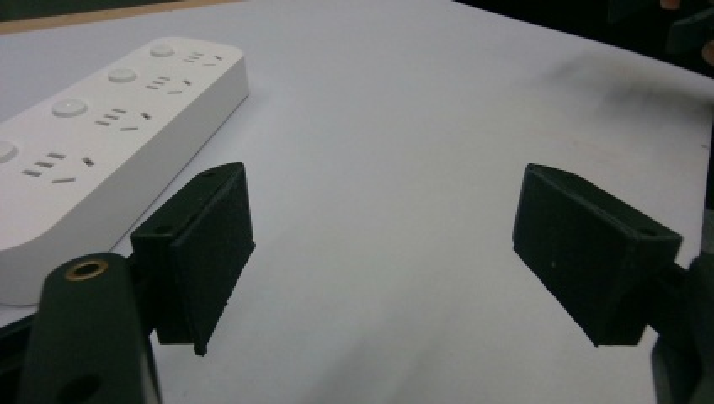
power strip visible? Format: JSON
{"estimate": true}

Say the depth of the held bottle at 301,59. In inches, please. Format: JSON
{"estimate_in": null}

